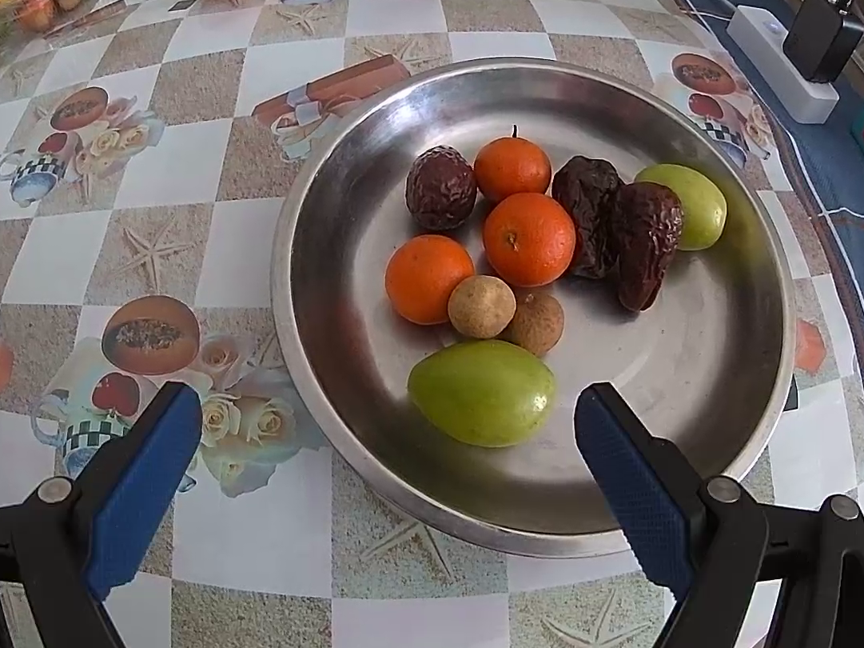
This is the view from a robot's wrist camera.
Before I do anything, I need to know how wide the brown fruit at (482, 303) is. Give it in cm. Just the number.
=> 2.5
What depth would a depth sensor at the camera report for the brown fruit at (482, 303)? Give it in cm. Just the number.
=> 17.0
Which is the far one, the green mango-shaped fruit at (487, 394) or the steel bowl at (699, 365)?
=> steel bowl
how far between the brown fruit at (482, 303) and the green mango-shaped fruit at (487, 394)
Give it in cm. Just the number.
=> 3.2
